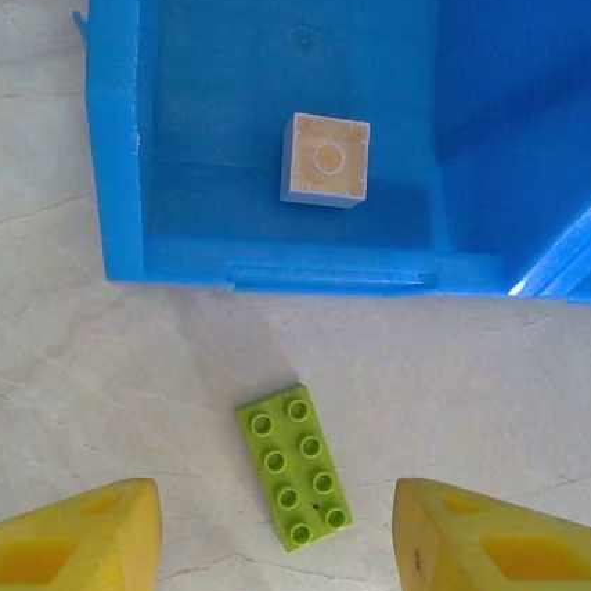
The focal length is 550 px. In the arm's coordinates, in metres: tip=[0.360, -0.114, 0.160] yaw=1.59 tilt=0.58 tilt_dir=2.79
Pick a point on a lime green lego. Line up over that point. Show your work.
Lime green lego: at (281, 424)
Going straight down, the gripper lands at: (197, 413)
Offset right in the picture ≈ 0.034 m
Offset up in the picture ≈ -0.005 m
Picture right, in the arm's axes = (cos(yaw), sin(yaw)) = (cos(1.59), sin(1.59)) = (-0.019, 1.000)
Picture up, in the arm's axes = (-sin(yaw), cos(yaw)) = (-1.000, -0.019)
Move = offset right × picture right + offset up × picture up = 0.034 × (-0.019, 1.000) + (-0.005) × (-1.000, -0.019) = (0.004, 0.034) m
Goal = tip + move = (0.360, -0.114) + (0.004, 0.034) = (0.364, -0.080) m
Length of the move = √(0.004² + 0.034²) = 0.034 m
Lined up before moving (within 0.02 m)? 0.034 ≥ 0.02, so no
